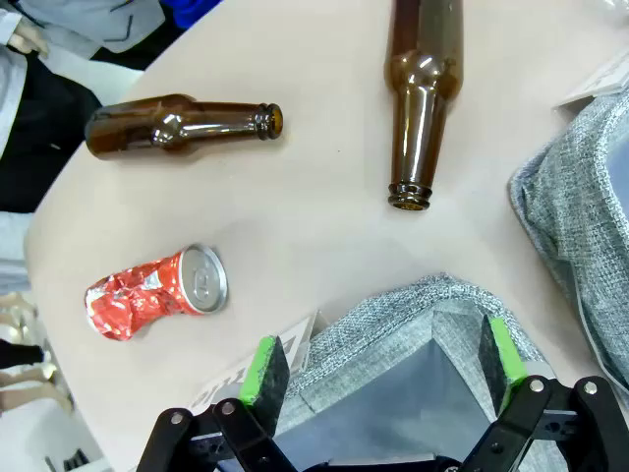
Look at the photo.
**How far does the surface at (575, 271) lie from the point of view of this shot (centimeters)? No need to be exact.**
~15cm

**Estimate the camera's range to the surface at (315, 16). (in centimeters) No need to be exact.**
~27cm

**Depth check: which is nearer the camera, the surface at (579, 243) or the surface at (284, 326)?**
The surface at (579, 243)

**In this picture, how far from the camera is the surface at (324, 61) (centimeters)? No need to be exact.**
~27cm

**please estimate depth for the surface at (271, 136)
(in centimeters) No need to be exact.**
~24cm

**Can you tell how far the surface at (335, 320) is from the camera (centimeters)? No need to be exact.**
~24cm

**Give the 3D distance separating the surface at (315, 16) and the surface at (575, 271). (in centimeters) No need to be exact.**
~28cm

